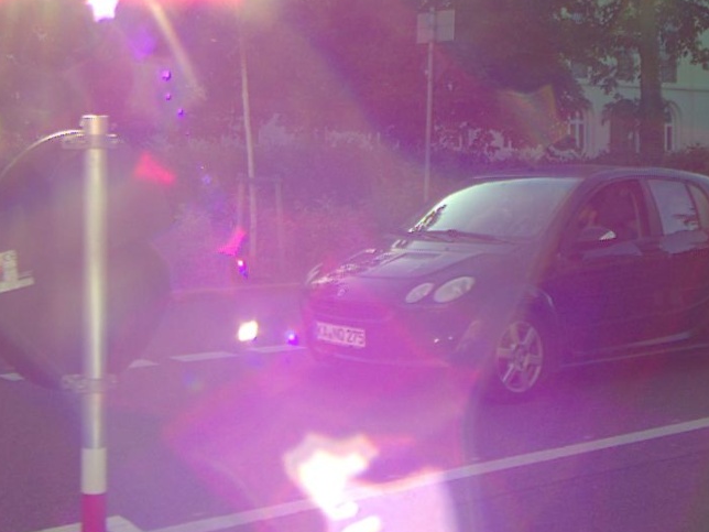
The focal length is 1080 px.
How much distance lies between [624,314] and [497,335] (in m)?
1.05

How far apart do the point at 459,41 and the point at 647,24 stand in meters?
4.63

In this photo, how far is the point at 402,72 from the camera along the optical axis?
24.6m

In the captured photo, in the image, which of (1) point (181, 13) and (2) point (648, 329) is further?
(1) point (181, 13)

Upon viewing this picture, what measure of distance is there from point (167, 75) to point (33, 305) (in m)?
13.3

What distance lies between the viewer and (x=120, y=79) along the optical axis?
2173 cm

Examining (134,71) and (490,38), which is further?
(490,38)

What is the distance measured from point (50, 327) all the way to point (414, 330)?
3496 millimetres

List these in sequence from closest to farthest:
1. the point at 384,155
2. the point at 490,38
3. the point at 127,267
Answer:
the point at 127,267 → the point at 384,155 → the point at 490,38

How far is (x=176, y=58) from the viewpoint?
23570 millimetres

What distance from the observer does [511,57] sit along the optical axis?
2887cm

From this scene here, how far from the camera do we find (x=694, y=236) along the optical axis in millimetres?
8223

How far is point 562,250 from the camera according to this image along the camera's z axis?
7.37m

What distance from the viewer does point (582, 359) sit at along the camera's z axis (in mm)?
7465

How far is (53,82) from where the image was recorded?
2303 centimetres

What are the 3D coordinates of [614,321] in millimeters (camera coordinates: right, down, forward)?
(1692, 328, 7616)

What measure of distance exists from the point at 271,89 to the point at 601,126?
28154mm

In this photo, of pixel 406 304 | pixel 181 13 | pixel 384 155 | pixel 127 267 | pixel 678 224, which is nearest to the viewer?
pixel 127 267

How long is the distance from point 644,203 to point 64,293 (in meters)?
5.94

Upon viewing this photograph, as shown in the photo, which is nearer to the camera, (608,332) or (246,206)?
(608,332)

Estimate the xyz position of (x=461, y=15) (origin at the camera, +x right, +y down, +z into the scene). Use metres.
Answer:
(2.42, -5.56, 25.23)

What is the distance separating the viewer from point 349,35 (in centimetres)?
2569

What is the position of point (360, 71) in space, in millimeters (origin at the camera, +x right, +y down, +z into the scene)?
(110, -4281, 24755)
